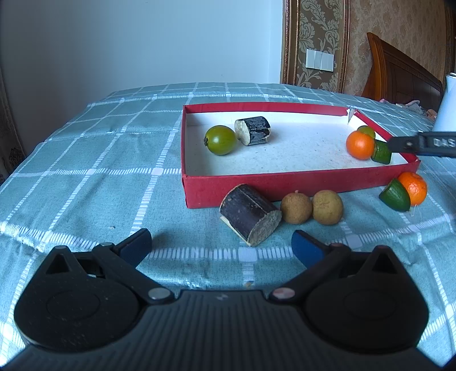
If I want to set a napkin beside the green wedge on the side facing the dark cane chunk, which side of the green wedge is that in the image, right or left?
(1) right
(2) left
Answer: 2
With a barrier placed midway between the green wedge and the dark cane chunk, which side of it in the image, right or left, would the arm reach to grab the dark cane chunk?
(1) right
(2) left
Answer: 2
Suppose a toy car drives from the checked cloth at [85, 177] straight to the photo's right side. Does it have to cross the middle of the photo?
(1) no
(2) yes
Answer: 2
